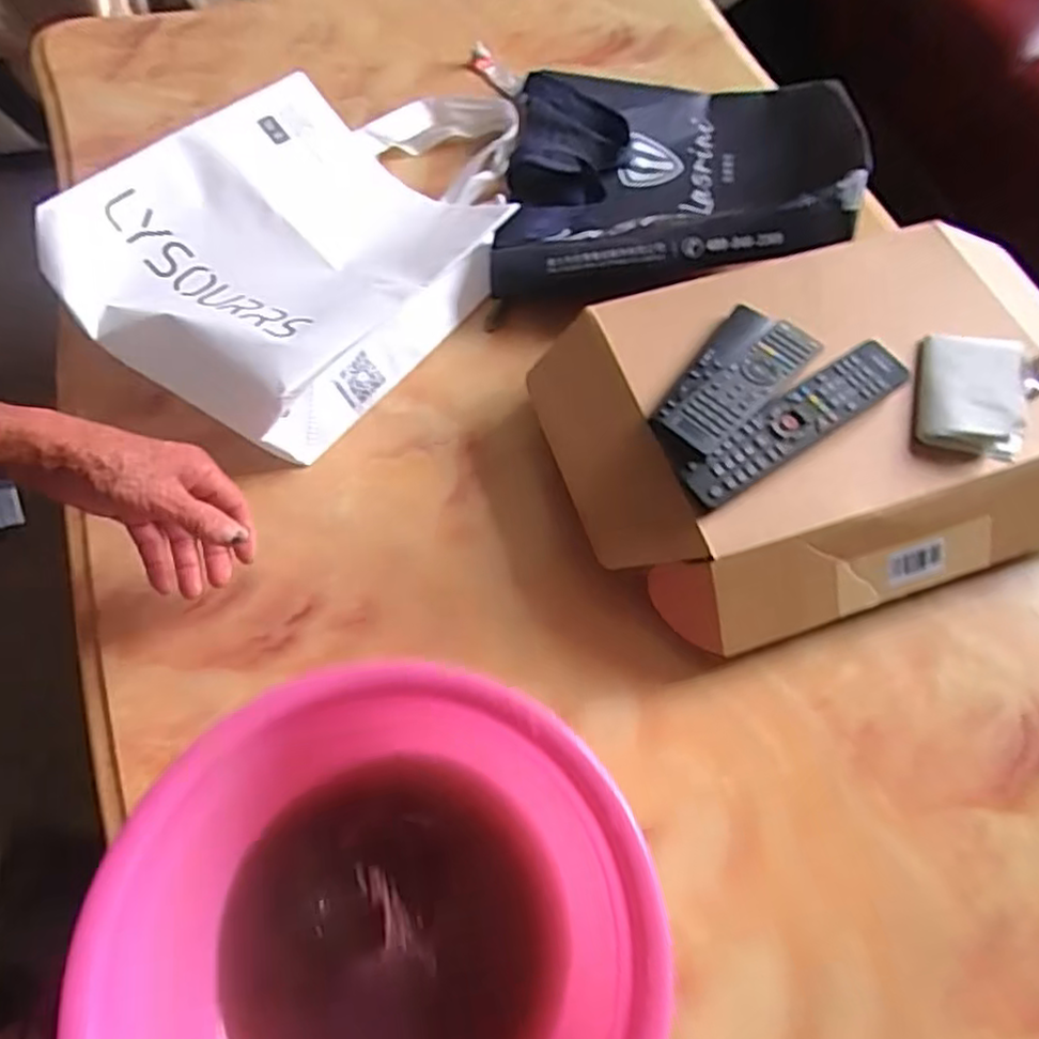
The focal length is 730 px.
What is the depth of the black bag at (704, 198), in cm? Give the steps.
Opposite edges: (509, 196), (860, 207)
True size parallel to the image plane ≈ 36.4 cm
Size in the image = √((860 − 509)² + (207 − 196)²) = 351 px
Distance = focal length × true size / size in the image = 730 × 36.4 / 351 = 75.7 cm
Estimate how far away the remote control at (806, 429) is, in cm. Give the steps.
Opposite edges: (690, 494), (893, 355)
True size parallel to the image plane ≈ 19.1 cm
Size in the image = √((893 − 690)² + (494 − 355)²) = 246 px
Distance = focal length × true size / size in the image = 730 × 19.1 / 246 = 56.7 cm
